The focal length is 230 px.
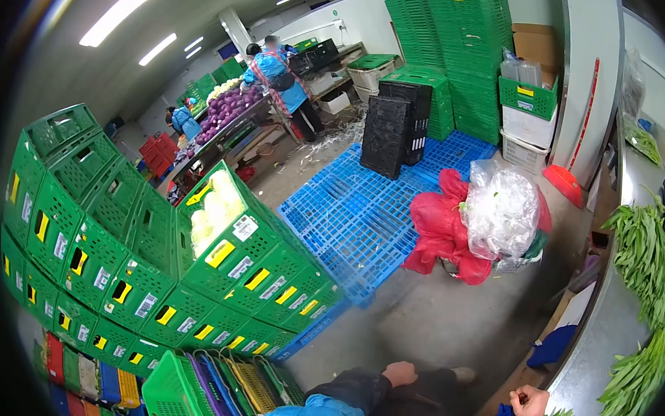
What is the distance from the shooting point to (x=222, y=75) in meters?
7.36

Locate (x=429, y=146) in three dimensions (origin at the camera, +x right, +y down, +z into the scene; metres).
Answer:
(0.879, -0.563, 1.948)

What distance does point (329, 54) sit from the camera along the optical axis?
253.7cm

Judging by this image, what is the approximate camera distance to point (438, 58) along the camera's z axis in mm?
1721

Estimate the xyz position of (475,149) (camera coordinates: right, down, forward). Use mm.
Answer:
(1299, -547, 1812)

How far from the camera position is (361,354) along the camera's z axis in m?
1.18

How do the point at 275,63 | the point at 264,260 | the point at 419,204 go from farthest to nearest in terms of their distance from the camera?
the point at 275,63
the point at 419,204
the point at 264,260

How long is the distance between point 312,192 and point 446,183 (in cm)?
123.7

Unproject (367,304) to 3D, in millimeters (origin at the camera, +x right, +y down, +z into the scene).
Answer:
(211, 599, 1359)

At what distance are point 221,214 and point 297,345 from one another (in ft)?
3.35

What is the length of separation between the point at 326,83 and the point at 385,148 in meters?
1.97

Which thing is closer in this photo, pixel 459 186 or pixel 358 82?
pixel 459 186

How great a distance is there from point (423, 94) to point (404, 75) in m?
0.51

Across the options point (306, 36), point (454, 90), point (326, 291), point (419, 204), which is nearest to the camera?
point (419, 204)

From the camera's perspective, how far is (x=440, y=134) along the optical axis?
1969 mm

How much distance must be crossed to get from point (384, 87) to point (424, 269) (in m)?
1.46

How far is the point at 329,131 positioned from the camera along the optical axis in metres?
3.11

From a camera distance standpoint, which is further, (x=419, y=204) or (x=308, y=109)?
(x=308, y=109)

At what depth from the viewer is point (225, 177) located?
1099mm

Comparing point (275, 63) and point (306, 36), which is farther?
point (306, 36)

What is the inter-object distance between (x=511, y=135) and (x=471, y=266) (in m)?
1.45

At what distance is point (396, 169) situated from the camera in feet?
6.20

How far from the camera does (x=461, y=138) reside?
1.95 m
